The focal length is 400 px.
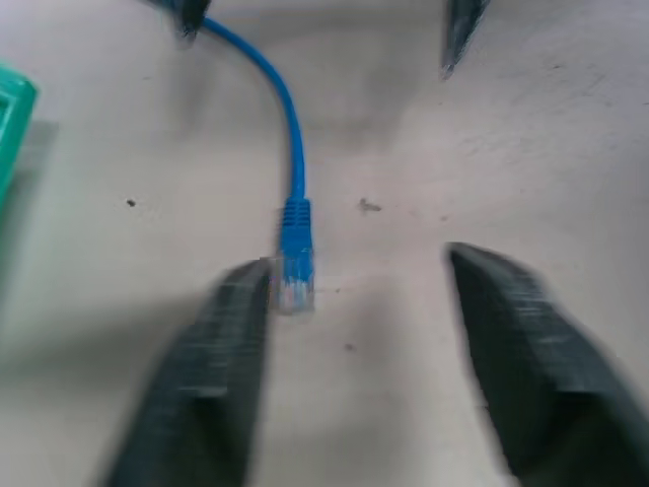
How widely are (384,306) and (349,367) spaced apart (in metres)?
0.022

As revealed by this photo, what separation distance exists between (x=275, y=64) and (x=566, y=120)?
12.0cm

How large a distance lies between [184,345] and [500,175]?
0.123m

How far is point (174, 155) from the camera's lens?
0.156 m

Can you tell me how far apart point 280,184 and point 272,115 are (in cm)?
3.4

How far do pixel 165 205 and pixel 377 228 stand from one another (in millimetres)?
78

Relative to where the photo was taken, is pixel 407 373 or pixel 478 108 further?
pixel 478 108

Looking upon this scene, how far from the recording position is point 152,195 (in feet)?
0.489

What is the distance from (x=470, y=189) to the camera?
5.56 inches

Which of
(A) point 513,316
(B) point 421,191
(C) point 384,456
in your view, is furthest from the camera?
(B) point 421,191

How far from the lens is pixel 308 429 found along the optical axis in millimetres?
105

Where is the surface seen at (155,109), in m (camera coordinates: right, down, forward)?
(-0.072, -0.058, 0.168)

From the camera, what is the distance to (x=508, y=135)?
0.151 m

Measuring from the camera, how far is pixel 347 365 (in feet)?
0.380

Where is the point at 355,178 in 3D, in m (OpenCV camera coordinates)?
(0.011, -0.024, 0.146)

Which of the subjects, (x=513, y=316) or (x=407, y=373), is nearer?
(x=513, y=316)

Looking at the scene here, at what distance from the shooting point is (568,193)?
13.8 cm

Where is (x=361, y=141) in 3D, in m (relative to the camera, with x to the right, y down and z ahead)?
(0.014, -0.040, 0.153)

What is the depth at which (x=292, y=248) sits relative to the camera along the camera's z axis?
5.12 inches

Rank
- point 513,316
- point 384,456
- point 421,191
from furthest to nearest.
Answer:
point 421,191
point 384,456
point 513,316

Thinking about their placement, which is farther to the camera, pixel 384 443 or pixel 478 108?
pixel 478 108

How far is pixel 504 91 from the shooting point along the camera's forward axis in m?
0.160

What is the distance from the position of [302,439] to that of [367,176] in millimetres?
90
